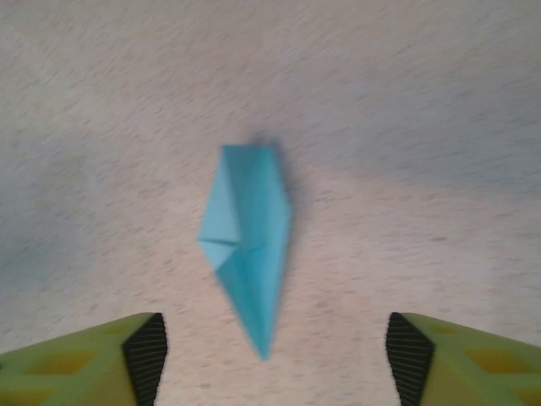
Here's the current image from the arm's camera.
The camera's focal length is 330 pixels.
Operator: Please report the left/right offset of the paper plane from the gripper.
Robot: 2.4 centimeters to the left.
Operator: How far into the scene is the paper plane, counting from the camera?
Robot: 29.7 centimeters.
